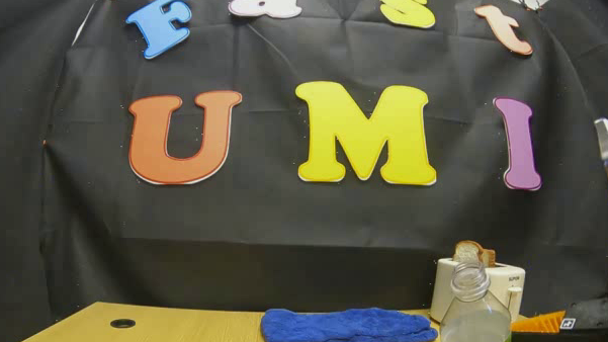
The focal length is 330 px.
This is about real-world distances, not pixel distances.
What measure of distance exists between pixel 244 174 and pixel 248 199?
0.245 feet

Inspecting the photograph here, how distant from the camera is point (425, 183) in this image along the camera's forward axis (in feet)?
2.58

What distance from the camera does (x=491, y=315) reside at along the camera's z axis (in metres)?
0.18

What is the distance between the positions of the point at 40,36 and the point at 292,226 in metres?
1.11

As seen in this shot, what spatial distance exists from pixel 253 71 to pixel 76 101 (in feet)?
1.83

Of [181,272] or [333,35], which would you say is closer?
[181,272]

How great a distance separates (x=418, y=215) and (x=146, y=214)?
2.242ft

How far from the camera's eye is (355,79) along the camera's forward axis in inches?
34.60

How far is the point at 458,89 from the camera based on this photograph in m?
0.88

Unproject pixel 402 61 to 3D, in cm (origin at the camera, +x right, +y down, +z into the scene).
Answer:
(30.6, -38.9, 90.4)

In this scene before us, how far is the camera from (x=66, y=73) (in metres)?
0.86

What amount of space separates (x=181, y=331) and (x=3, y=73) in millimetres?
988

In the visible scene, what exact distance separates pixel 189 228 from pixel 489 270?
0.68 metres

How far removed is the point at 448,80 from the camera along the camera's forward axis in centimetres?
88.5

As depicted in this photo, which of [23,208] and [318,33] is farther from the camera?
[318,33]

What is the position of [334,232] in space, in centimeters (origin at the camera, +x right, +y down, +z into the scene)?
(7.3, 15.8, 74.1)

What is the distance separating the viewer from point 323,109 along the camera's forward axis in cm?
84.8

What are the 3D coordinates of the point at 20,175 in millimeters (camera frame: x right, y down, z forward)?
(-774, -47, 660)

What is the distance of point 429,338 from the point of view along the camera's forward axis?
512 mm

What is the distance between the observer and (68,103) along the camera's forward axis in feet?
2.70
